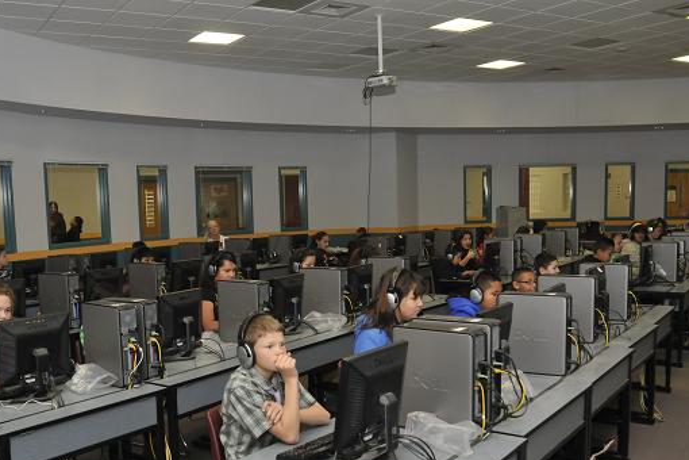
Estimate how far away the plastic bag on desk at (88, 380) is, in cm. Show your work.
Edge pixels: (67, 381), (117, 381)
True size ≈ 25.1 cm
Size in the image = 117 − 67 = 50 px
Focal length ≈ 730 px
Distance = focal length × true size ÷ size in the image = 730 × 25.1 ÷ 50 = 366.5 cm
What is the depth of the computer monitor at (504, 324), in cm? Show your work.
Edge pixels: (507, 301), (507, 341)
True size ≈ 19.0 cm
Size in the image = 341 − 301 = 40 px
Distance = focal length × true size ÷ size in the image = 730 × 19.0 ÷ 40 = 346.8 cm
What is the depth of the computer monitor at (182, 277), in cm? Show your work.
Edge pixels: (166, 275), (199, 275)
True size ≈ 28.0 cm
Size in the image = 199 − 166 = 33 px
Distance = focal length × true size ÷ size in the image = 730 × 28.0 ÷ 33 = 619.4 cm
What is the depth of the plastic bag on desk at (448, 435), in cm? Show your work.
Edge pixels: (405, 421), (481, 437)
True size ≈ 29.2 cm
Size in the image = √((481 − 405)² + (437 − 421)²) = 78 px
Distance = focal length × true size ÷ size in the image = 730 × 29.2 ÷ 78 = 273.3 cm
